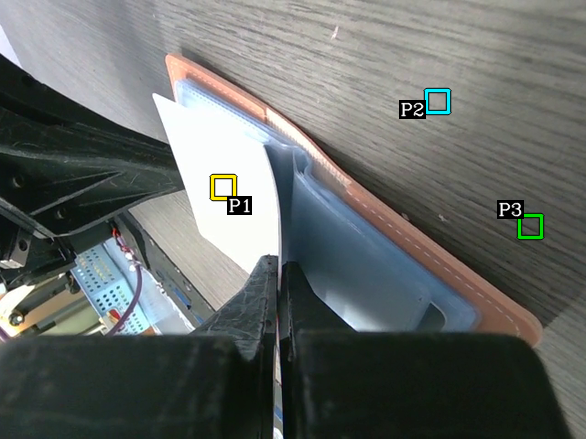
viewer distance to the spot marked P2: 8.6 cm
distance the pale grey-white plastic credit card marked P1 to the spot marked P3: 12.1 cm
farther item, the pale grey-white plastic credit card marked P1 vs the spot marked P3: the pale grey-white plastic credit card marked P1
